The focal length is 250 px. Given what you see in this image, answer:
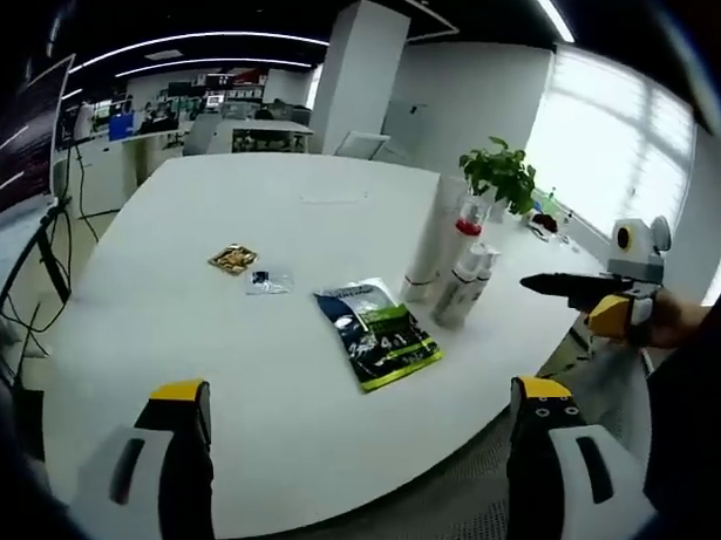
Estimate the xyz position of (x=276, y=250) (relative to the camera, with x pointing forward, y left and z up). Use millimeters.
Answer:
(398, 141, 33)

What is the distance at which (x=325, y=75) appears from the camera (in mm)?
2402

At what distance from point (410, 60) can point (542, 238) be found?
3643mm

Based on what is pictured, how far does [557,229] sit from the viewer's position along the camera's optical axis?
1.169m

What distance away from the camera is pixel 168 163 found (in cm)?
70.0

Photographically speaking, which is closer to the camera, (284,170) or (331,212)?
(331,212)

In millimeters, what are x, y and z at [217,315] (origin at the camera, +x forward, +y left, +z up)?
(261, 173, -55)

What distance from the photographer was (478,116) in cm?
222.8

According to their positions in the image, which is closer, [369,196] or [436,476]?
[436,476]

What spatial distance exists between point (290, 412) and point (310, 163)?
0.948 m

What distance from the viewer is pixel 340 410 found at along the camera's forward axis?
210 mm

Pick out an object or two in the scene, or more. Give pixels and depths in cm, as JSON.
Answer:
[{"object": "potted plant", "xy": [503, 171], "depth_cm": 82.7}, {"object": "black-and-green sachet", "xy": [379, 333], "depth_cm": 29.6}, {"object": "tall white tube", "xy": [427, 238], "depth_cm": 31.1}, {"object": "gold sachet", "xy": [232, 259], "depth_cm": 34.9}, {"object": "white round table", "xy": [213, 341], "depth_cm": 23.2}, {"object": "red collar", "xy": [468, 230], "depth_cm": 31.7}]

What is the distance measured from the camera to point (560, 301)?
0.493 m

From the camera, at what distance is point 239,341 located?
244mm

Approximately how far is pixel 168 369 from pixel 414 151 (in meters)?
3.586

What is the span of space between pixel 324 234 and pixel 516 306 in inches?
16.20

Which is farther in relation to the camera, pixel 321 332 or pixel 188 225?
pixel 188 225

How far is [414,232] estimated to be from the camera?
577mm
